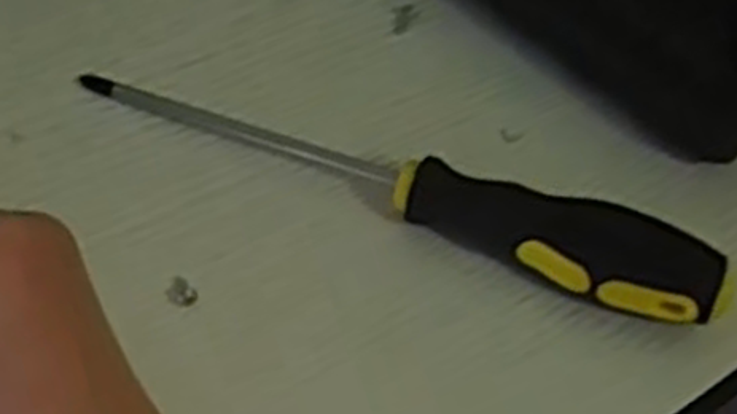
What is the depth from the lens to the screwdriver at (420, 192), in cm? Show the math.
Edges: (77, 77), (722, 296)
True size across the view ≈ 22.3 cm
Apparent size = √((722 - 77)² + (296 - 77)²) = 681 px
Focal length ≈ 1180 px
Distance = focal length × true size / apparent size = 1180 × 22.3 / 681 = 38.6 cm
